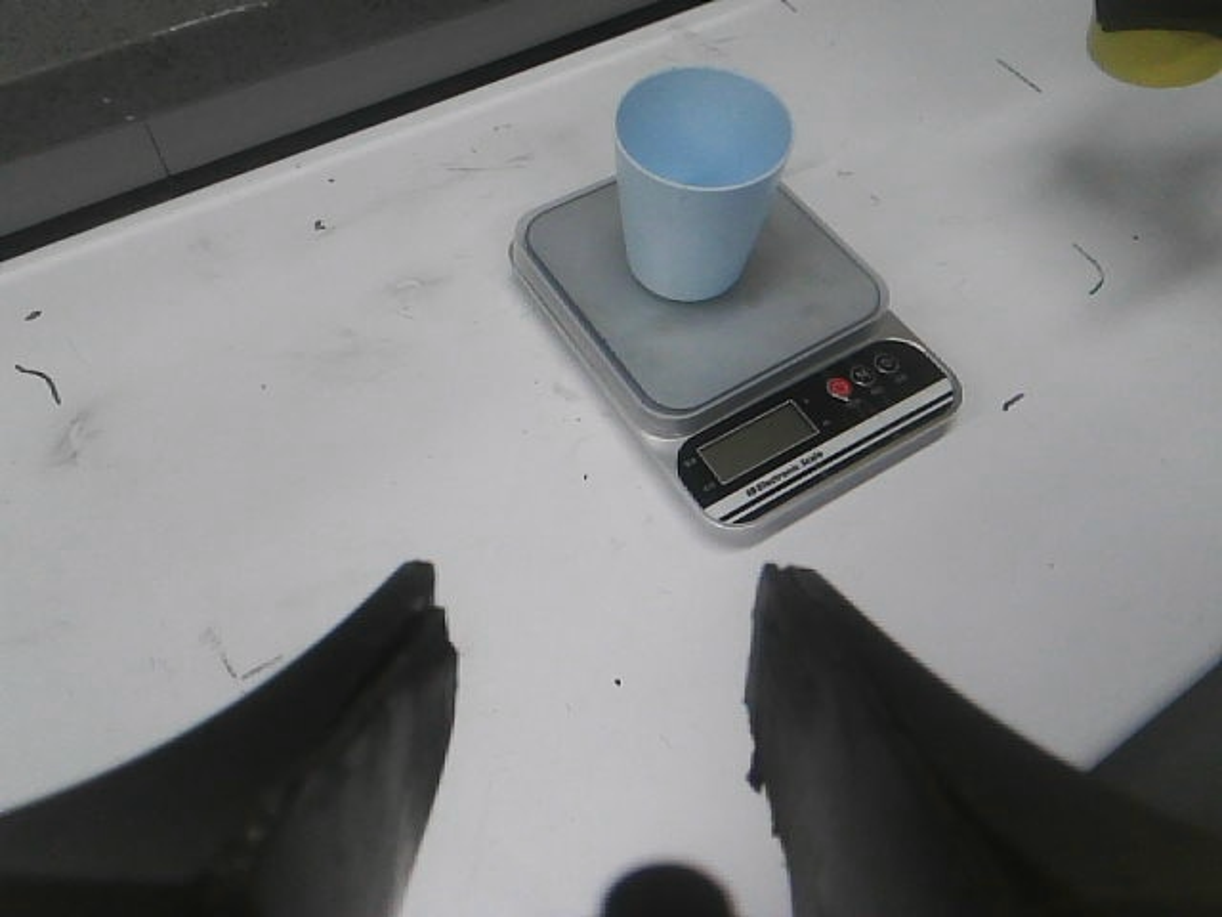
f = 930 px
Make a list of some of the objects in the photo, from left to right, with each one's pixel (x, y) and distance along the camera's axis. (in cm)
light blue cup: [701, 151]; 42.9 cm
digital kitchen scale: [774, 396]; 43.0 cm
yellow object: [1148, 58]; 42.6 cm

